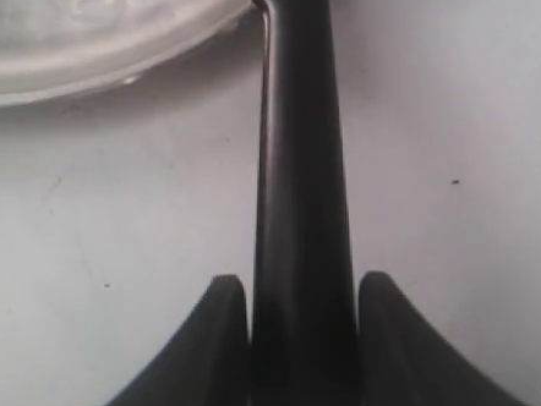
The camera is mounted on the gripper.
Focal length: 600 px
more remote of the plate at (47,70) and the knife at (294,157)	The plate.
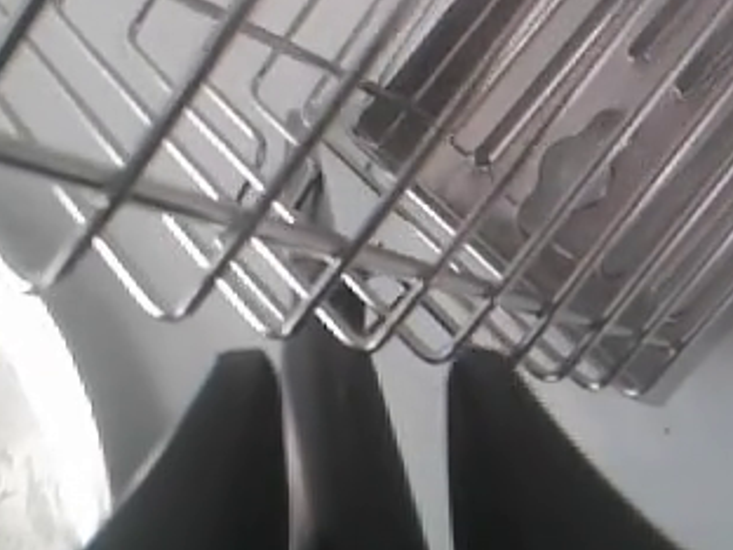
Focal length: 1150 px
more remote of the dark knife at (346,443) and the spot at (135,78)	The spot at (135,78).
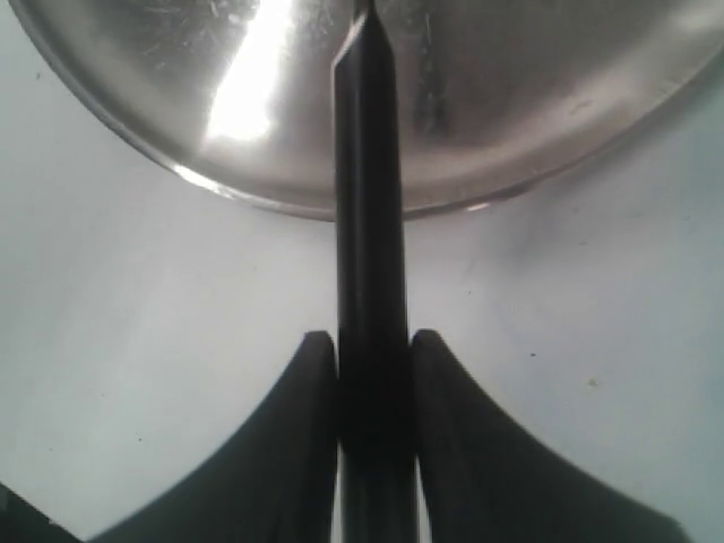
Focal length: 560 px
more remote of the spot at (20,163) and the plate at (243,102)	The spot at (20,163).
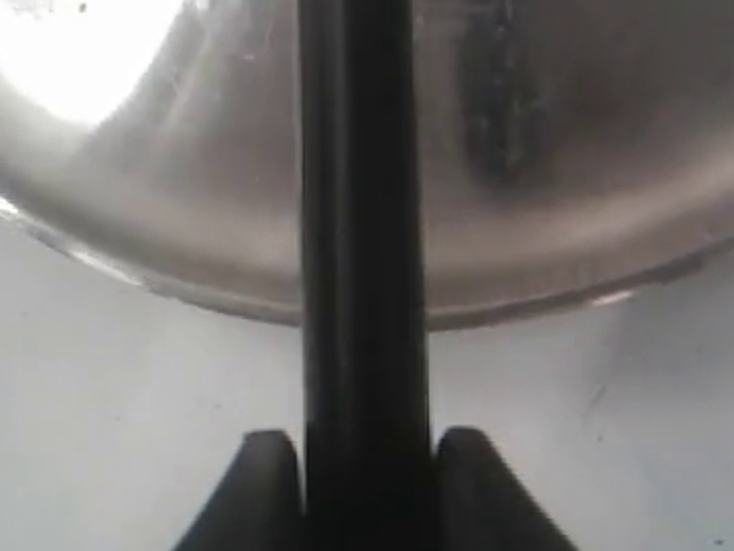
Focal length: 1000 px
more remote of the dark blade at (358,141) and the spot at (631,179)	The spot at (631,179).
